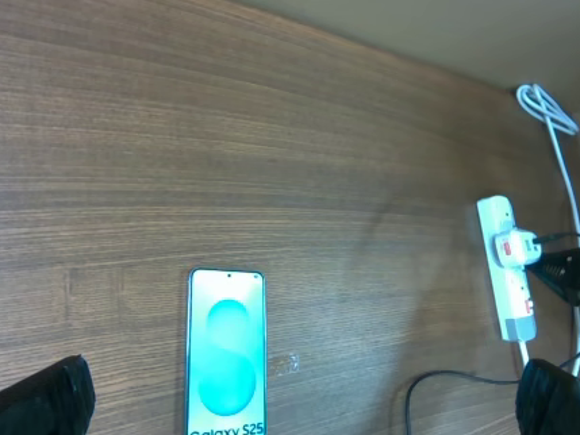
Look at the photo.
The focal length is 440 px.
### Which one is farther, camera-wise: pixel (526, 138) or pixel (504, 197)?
pixel (526, 138)

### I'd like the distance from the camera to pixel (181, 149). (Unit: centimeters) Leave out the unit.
40.2

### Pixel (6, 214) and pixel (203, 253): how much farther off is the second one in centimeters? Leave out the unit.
7.0

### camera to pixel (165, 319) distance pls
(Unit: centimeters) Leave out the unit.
35.7

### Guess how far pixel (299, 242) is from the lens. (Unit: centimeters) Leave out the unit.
44.6

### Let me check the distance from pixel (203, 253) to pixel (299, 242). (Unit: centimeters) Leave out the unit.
10.3

